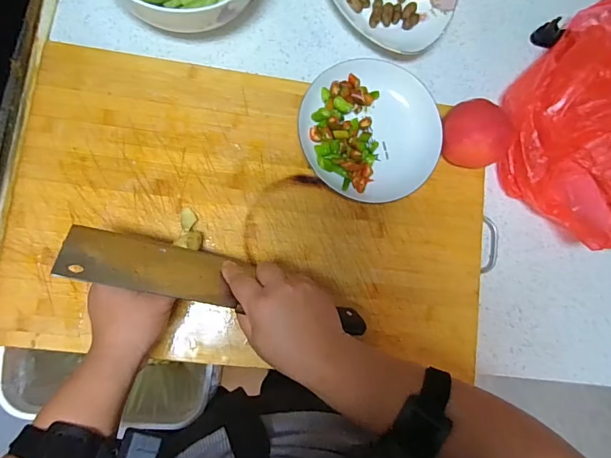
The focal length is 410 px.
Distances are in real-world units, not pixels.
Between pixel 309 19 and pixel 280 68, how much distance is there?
0.277 feet

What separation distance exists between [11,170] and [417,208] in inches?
19.13

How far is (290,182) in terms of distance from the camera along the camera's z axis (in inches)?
19.92

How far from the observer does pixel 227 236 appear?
48.7cm

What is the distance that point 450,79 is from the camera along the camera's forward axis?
1.893 ft

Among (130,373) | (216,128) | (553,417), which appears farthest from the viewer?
(553,417)

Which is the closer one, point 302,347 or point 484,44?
point 302,347

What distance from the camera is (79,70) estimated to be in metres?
0.481

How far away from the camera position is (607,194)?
47.3 cm

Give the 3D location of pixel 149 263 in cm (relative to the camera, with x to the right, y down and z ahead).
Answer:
(-14.1, 3.1, 37.1)

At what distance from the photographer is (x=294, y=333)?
0.346 m

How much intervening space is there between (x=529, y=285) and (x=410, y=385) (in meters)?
0.318

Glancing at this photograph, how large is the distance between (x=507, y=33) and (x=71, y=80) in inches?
23.18

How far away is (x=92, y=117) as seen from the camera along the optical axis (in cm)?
47.8

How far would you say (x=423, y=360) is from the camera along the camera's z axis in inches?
19.70

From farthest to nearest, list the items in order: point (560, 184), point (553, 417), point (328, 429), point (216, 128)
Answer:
point (553, 417), point (560, 184), point (216, 128), point (328, 429)

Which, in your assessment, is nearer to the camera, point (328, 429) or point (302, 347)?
point (302, 347)

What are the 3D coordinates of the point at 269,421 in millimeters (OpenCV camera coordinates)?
(-33, 179, 387)

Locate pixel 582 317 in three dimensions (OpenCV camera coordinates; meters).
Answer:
(0.374, 0.119, 0.569)

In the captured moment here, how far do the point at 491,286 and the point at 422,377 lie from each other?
0.865ft

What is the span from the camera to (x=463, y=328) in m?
0.515

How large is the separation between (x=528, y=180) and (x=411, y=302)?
0.691ft

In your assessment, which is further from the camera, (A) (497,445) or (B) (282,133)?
(B) (282,133)
